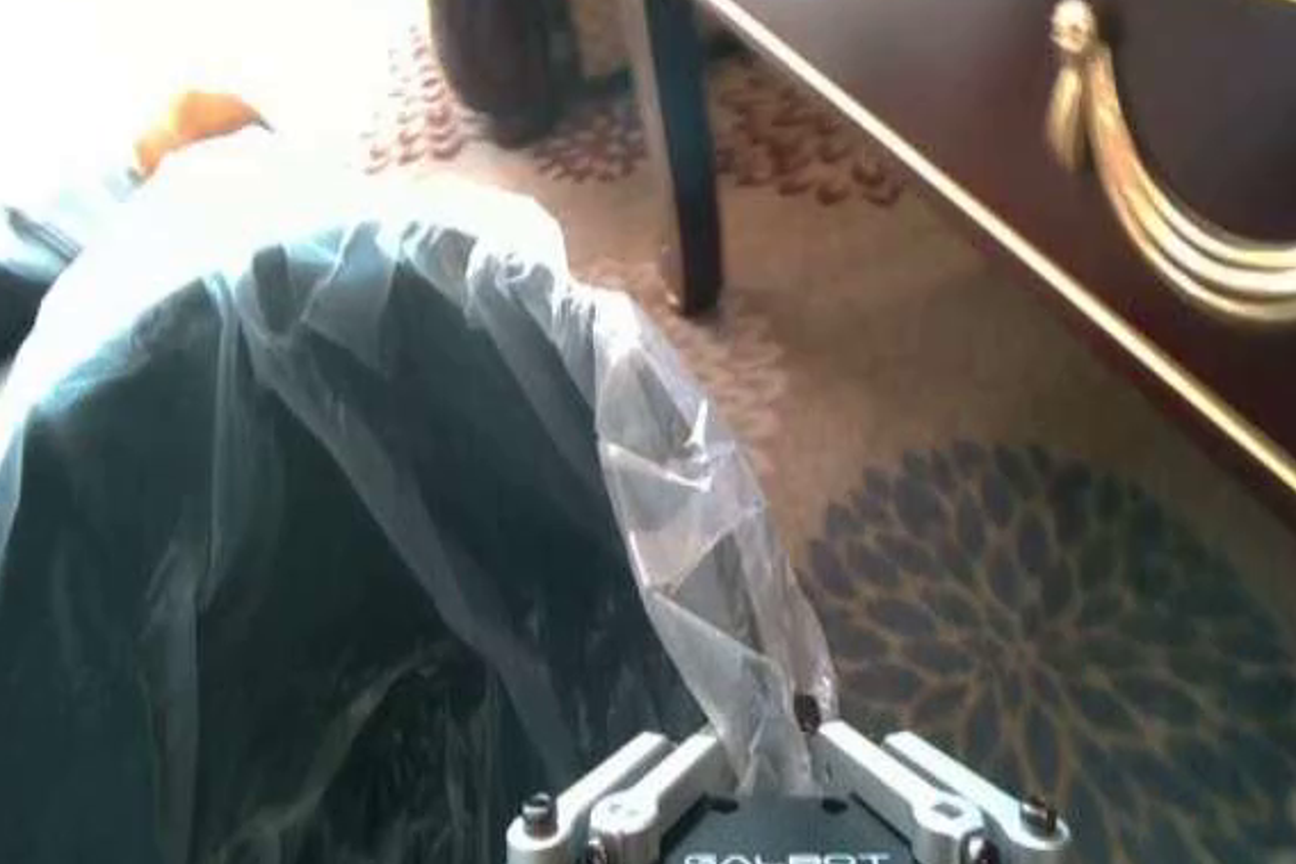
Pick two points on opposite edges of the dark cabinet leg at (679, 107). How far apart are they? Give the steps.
True size ~ 6.4 cm
Endpoints: (641, 114), (704, 104)
Size in the image = sqrt((704 - 641)**2 + (114 - 104)**2) = 64 px
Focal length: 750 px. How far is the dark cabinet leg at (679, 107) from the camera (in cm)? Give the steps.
Depth = focal length * true size / size in the image = 750 * 6.4 / 64 = 75.0 cm
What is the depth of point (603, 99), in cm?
120.6
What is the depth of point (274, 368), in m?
0.181
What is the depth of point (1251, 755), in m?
0.486
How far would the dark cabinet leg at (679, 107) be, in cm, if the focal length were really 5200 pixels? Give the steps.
Depth = focal length * true size / size in the image = 5200 * 6.4 / 64 = 520.0 cm
